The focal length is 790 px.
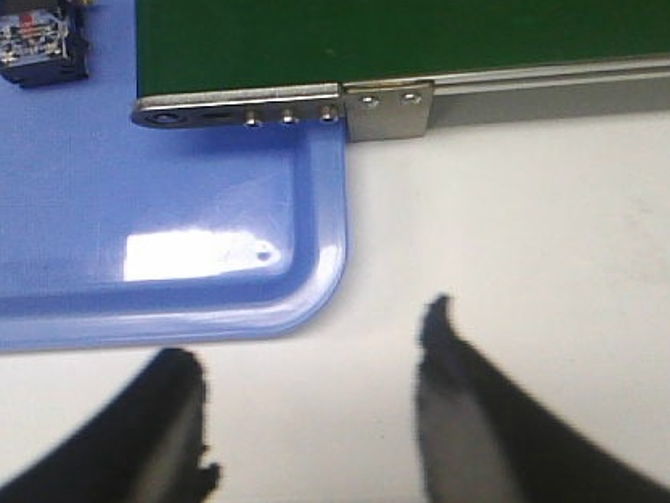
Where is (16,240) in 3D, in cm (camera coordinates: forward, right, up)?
(35.1, -14.3, 0.5)

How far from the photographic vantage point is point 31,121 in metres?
0.357

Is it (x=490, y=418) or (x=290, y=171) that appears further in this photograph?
(x=290, y=171)

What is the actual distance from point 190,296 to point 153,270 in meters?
0.023

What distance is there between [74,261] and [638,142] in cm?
25.0

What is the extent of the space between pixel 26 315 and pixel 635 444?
252mm

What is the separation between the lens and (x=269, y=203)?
34.6cm

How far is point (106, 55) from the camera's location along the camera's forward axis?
0.358 metres

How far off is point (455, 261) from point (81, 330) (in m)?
0.159

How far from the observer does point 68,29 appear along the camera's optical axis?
1.094ft

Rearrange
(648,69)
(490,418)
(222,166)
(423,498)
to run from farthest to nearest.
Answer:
(222,166)
(423,498)
(648,69)
(490,418)

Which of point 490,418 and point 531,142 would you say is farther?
point 531,142

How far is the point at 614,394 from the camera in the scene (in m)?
0.329

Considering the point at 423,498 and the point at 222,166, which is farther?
the point at 222,166

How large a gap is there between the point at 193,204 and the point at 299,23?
0.101 m

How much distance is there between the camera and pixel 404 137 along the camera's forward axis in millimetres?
344

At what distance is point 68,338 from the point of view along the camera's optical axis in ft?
1.051

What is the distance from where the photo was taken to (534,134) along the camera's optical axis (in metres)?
0.343

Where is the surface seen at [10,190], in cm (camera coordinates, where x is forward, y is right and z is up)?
(35.3, -14.7, 2.8)

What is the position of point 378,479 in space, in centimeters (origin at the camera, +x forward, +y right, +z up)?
(33.1, 1.8, -9.3)

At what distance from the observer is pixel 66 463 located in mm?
83

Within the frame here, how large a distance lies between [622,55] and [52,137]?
24.3 cm

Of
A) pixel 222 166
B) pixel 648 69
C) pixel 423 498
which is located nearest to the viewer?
pixel 648 69
